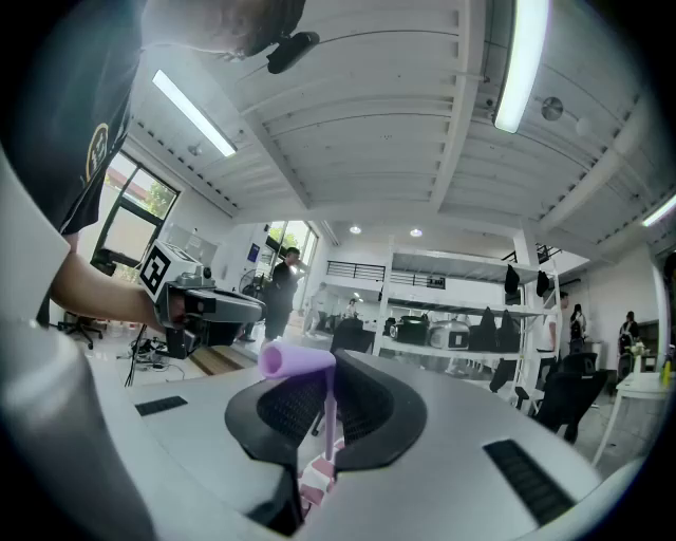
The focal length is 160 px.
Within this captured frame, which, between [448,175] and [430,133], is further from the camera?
[448,175]

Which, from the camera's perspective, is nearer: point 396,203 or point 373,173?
point 373,173

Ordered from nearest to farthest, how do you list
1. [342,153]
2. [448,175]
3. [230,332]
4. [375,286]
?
[230,332], [448,175], [342,153], [375,286]

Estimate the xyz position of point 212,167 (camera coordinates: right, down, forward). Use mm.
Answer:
(-1969, -1618, 1881)

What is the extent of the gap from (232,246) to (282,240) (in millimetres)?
1959

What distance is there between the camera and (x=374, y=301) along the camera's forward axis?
5681 millimetres

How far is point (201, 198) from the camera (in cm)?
232.4

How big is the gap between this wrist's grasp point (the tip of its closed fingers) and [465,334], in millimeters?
1634

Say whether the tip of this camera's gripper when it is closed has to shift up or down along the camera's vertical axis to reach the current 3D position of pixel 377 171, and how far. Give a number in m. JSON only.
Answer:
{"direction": "up", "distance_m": 1.250}

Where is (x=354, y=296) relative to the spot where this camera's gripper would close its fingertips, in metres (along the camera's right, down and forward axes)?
(0.637, 0.948, 5.851)

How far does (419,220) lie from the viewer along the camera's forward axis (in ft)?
6.493

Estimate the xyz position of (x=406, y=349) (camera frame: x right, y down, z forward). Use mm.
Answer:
(553, 642, 1158)

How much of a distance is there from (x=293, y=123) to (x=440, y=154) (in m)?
1.558

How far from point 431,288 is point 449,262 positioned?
492.5cm

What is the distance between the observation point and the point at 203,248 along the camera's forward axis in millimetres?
2196

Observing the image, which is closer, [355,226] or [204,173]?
[204,173]

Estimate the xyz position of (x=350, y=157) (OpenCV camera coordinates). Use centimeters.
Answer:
(14.4, -128.9, 161.8)

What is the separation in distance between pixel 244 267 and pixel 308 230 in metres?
3.496

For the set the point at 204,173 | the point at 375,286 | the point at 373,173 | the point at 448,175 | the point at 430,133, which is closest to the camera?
the point at 430,133

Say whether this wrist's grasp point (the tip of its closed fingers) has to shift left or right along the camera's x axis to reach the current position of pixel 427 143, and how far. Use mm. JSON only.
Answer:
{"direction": "right", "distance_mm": 894}

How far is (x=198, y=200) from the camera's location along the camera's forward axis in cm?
227.6

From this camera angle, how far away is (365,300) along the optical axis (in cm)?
578.8

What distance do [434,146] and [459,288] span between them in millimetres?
5064

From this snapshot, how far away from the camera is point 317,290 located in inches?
252.63

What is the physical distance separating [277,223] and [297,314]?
11.264ft

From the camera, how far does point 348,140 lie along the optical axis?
1.392m

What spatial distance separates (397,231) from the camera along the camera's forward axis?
543.1cm
